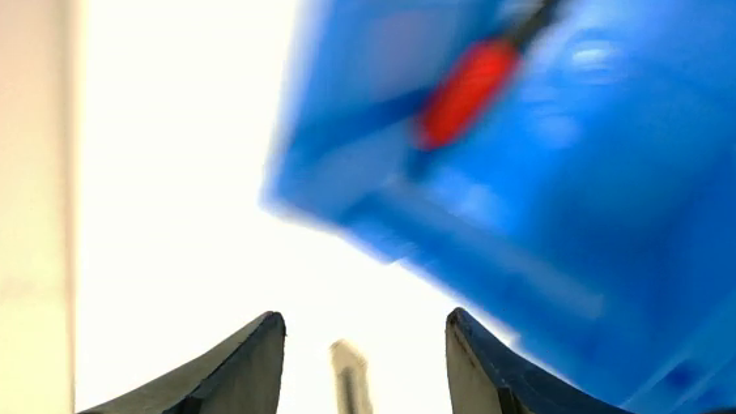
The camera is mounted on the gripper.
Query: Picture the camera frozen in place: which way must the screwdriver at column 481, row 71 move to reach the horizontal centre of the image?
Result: left
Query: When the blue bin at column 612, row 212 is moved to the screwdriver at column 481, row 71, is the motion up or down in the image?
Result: up
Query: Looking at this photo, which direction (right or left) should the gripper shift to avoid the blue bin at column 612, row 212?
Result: left
